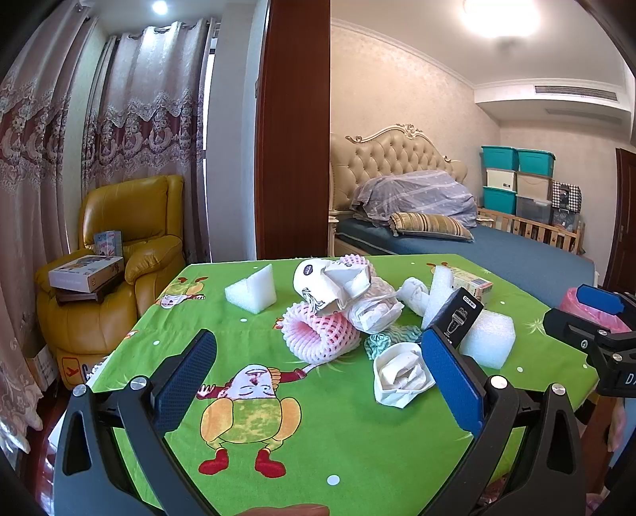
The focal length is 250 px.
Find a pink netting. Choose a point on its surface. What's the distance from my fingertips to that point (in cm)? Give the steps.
Where the fingertips would meet: at (319, 326), depth ~ 13.1 cm
Pink netting: at (317, 339), depth ~ 26.7 cm
Forward = object depth - fingertip depth = 26.7 - 13.1 = 13.6 cm
Right of the fingertips ~ -0.3 cm
Down from the fingertips ~ 5.1 cm
Total distance = sqrt(forward**2 + right**2 + down**2) = sqrt(13.6**2 + (-0.3)**2 + 5.1**2) = 14.5 cm
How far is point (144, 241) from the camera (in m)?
1.218
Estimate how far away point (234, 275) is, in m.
0.540
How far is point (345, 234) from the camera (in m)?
2.042
